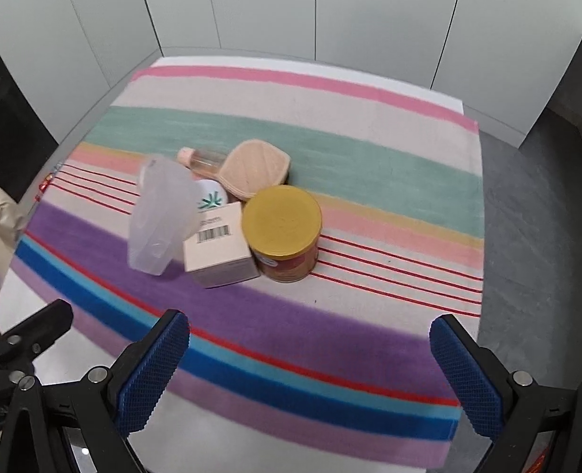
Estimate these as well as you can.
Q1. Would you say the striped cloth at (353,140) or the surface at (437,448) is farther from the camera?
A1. The striped cloth at (353,140), by depth.

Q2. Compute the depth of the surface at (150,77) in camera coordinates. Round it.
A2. The surface at (150,77) sits about 42 cm away.

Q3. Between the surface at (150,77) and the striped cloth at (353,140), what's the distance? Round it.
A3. Looks like 38 cm.

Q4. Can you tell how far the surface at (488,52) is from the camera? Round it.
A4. About 65 cm from the camera.

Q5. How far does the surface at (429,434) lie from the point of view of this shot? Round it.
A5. Looks like 18 cm.

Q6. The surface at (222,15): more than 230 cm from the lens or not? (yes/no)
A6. No

